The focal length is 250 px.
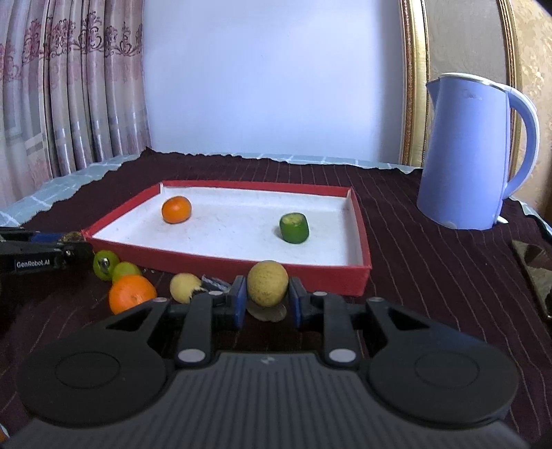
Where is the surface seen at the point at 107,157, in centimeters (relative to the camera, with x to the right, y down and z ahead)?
(-74.8, -28.8, 101.9)

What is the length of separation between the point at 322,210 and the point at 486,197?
0.259 meters

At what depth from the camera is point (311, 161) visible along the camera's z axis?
2.144 feet

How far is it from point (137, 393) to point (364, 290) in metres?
0.215

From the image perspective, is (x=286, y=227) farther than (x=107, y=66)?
No

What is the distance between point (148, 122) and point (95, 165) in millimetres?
539

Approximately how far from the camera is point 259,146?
3.341 ft

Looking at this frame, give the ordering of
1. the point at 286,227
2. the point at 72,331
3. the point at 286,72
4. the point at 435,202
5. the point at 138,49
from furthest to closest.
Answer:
the point at 138,49 → the point at 286,72 → the point at 435,202 → the point at 286,227 → the point at 72,331

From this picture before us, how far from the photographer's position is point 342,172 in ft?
1.799

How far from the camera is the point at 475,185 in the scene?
10.88 inches

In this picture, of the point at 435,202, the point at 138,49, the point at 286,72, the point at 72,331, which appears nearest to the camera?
the point at 72,331

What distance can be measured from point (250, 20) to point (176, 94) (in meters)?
0.499

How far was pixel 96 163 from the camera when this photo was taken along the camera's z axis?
0.811m

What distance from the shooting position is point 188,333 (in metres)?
0.066

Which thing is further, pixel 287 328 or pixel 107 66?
pixel 107 66

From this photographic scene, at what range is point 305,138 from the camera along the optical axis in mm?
926

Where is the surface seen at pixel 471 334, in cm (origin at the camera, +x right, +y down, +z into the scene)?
(17.2, 9.7, 14.8)

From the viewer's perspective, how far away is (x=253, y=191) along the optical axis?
1.284 ft

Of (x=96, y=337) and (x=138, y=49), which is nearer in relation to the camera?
(x=96, y=337)

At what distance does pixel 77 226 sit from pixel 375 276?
17.62 inches

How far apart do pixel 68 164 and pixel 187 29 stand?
2.620 feet

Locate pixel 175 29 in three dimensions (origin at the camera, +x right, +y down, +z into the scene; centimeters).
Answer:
(-44.1, -90.8, 92.9)

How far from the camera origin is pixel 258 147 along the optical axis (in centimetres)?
102.4
